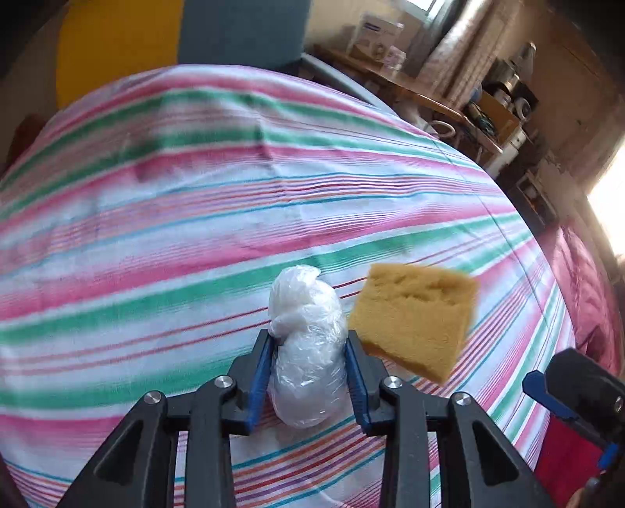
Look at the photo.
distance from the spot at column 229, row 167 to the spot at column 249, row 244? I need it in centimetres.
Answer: 7.6 cm
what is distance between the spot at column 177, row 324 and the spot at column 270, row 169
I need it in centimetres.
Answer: 13.8 cm
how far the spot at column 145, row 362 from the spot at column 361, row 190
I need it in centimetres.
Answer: 20.6 cm
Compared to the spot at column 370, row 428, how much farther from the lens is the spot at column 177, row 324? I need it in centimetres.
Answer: 4.8 cm
